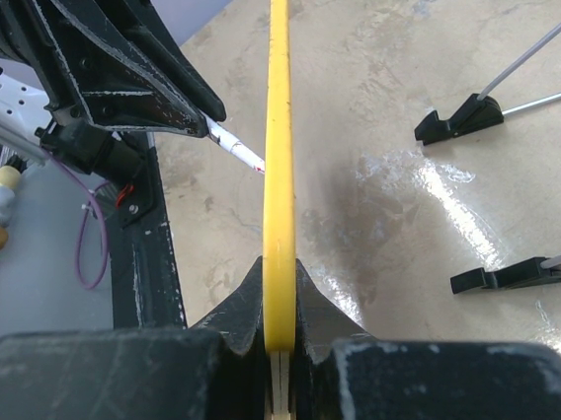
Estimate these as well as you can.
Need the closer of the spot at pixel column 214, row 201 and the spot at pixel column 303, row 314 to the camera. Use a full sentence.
Between the spot at pixel column 214, row 201 and the spot at pixel column 303, row 314, the one more in the foreground is the spot at pixel column 303, row 314.
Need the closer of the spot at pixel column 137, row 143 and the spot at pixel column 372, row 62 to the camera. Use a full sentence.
Between the spot at pixel column 137, row 143 and the spot at pixel column 372, row 62, the one more in the foreground is the spot at pixel column 372, row 62.
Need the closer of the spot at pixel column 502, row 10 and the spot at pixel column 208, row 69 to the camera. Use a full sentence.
Between the spot at pixel column 502, row 10 and the spot at pixel column 208, row 69, the one more in the foreground is the spot at pixel column 502, row 10.
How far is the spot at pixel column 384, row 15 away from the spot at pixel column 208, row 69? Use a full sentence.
The actual distance between the spot at pixel column 384, row 15 and the spot at pixel column 208, row 69 is close to 303 mm.
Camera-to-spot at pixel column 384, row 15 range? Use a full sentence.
Looking through the camera, the spot at pixel column 384, row 15 is about 486 mm away.
